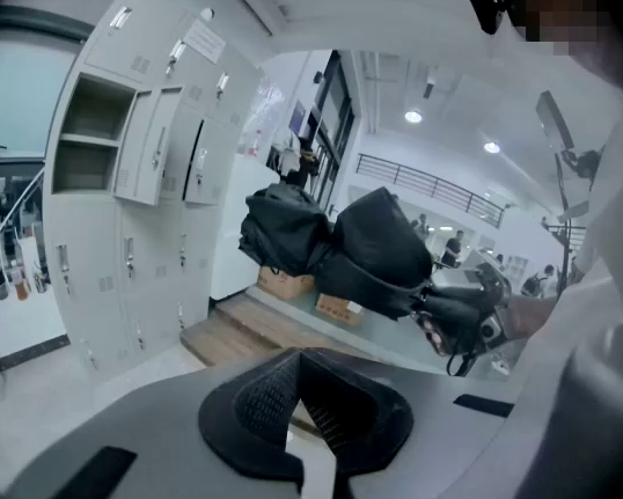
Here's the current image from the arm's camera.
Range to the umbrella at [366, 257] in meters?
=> 0.15 m
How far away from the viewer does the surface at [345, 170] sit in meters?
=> 5.62 m
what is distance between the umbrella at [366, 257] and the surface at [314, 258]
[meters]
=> 0.05 m
